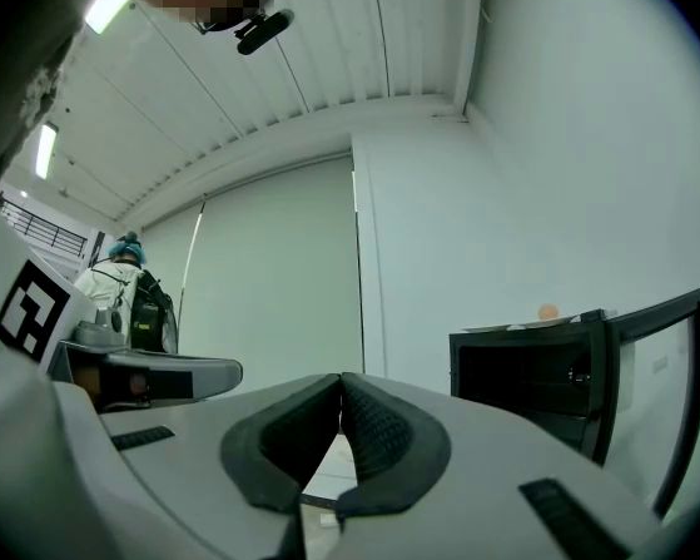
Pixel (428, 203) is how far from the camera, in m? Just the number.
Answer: 1.08
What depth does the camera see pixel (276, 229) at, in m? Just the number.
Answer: 1.47
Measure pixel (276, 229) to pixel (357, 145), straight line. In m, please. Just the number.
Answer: 0.96
